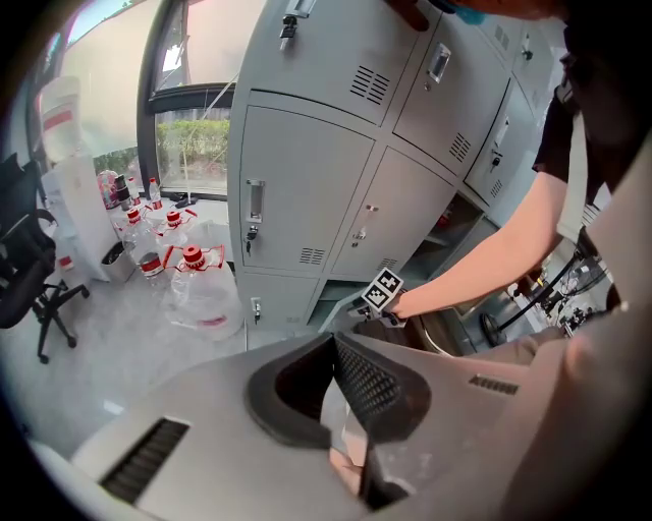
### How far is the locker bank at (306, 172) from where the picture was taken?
30.2 centimetres

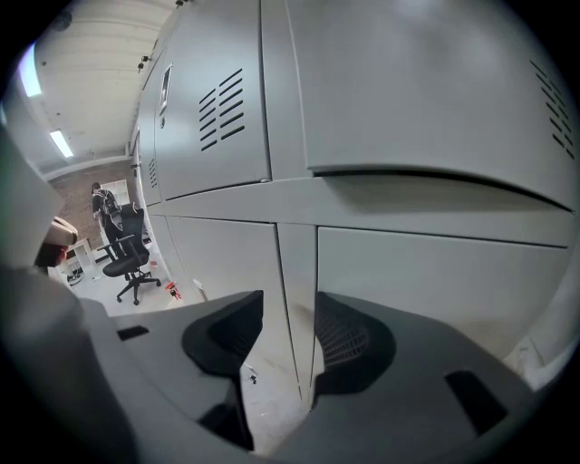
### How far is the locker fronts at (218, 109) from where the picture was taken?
9.2 centimetres

